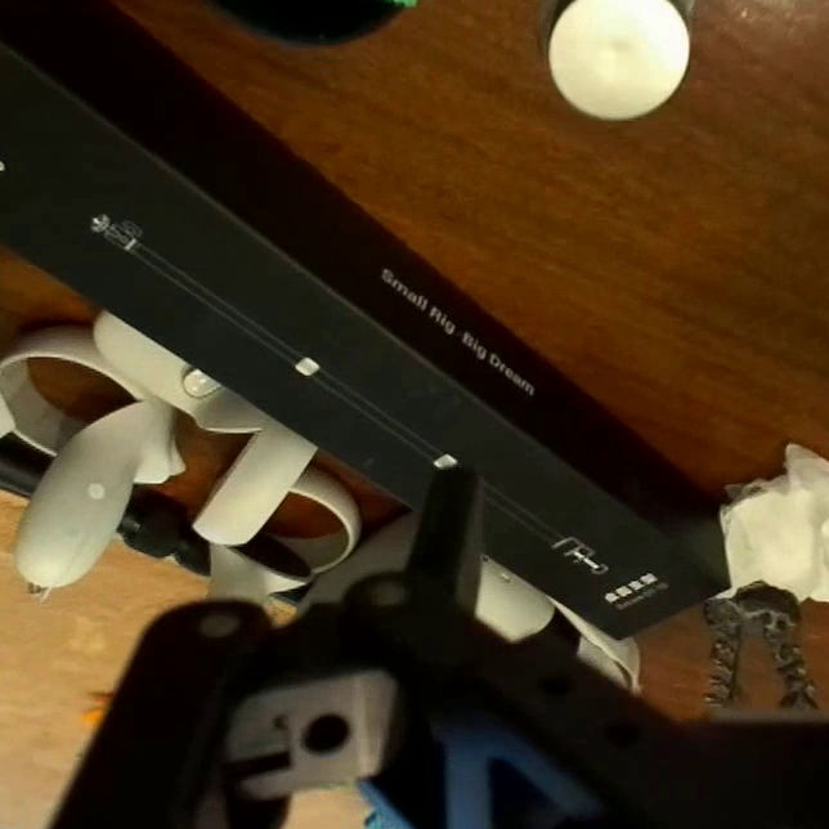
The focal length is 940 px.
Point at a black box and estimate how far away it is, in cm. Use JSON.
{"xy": [130, 182], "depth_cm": 36.4}
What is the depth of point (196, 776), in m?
0.085
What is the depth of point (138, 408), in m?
0.505
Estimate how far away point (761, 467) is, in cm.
56.7
